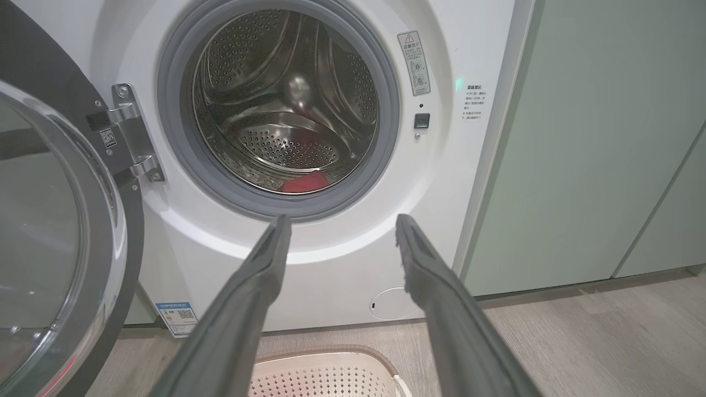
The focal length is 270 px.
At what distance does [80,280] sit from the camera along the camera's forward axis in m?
0.268

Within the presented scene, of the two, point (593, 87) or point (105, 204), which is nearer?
point (105, 204)

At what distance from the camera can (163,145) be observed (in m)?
0.383

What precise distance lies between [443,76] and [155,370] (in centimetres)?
79.0

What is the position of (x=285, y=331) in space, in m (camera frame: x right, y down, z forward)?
(-0.155, 0.328, 0.631)

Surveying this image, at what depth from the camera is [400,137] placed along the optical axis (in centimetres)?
41.2

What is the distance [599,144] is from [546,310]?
1.511 feet

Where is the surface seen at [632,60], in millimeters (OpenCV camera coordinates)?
(417, -194, 378)

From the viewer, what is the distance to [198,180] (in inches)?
16.30

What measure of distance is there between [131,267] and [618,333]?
39.53 inches

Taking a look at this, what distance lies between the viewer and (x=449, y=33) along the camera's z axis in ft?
1.075

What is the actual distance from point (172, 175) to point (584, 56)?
24.55 inches

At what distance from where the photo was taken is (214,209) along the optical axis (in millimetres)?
444

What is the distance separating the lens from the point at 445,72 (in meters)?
0.358

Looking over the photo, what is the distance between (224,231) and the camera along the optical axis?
470mm

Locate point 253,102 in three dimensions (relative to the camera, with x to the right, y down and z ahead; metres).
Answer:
(-0.256, -0.232, 0.711)

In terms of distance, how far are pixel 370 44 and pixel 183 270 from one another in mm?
486

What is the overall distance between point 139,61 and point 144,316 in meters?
0.508

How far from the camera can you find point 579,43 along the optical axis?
356 millimetres

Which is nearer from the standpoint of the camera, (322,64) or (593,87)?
(593,87)

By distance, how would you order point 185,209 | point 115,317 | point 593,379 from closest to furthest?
point 115,317 < point 185,209 < point 593,379

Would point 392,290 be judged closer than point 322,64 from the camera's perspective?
Yes

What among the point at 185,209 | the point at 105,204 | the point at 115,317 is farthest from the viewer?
the point at 185,209
